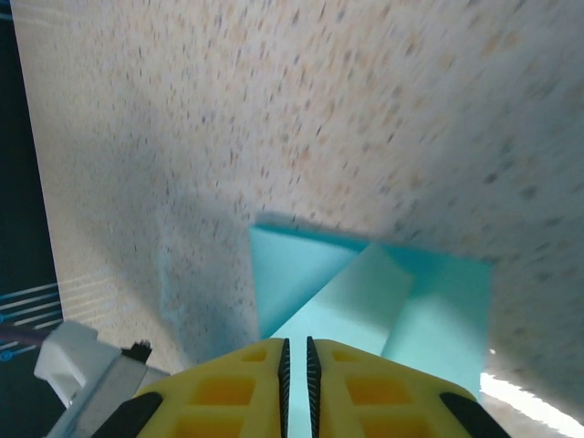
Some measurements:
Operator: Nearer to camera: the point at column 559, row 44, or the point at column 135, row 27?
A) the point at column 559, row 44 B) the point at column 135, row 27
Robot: A
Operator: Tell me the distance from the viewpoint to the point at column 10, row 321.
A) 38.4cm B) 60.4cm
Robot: B
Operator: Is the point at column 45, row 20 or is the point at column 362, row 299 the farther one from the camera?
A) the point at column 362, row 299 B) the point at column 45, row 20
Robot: B
